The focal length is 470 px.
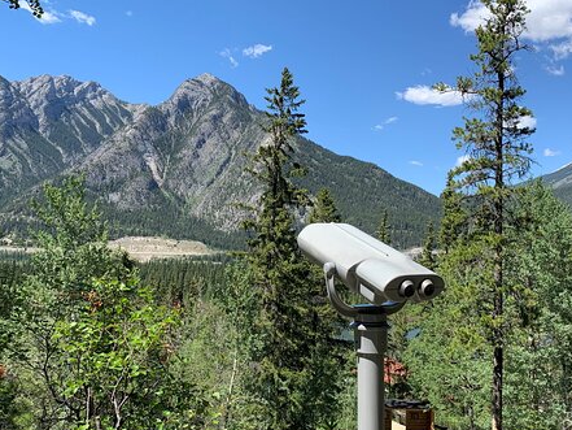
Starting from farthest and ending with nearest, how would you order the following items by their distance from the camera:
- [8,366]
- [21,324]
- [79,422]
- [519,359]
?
1. [519,359]
2. [8,366]
3. [21,324]
4. [79,422]

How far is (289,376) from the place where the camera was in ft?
54.6

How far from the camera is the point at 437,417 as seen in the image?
2160cm

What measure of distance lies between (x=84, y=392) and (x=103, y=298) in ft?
2.82

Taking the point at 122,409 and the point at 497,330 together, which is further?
the point at 497,330

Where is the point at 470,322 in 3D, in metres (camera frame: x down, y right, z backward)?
(2.81, 4.79, -12.18)

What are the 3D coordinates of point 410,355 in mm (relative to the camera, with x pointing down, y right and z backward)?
(7879, 6998, -26278)

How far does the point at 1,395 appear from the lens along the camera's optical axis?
5241mm

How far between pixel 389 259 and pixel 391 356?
2894 centimetres

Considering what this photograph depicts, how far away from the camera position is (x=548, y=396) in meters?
18.9

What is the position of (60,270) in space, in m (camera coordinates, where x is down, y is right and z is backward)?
(1.51, -6.11, -12.67)

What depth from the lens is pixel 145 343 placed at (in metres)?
3.66

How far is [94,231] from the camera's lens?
14881 millimetres

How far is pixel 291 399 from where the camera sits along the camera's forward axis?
54.5 ft

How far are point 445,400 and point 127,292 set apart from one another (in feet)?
71.2

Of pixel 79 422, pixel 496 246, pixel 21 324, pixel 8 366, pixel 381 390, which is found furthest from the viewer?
pixel 496 246

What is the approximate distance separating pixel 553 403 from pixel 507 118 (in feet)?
41.1

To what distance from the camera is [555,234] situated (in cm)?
1822

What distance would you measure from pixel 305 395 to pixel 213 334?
585 cm

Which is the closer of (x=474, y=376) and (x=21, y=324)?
(x=21, y=324)

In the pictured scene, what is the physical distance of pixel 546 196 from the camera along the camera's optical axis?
1964 centimetres

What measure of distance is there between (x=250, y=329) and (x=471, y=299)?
9.68 metres

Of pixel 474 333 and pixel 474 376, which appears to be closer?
pixel 474 333
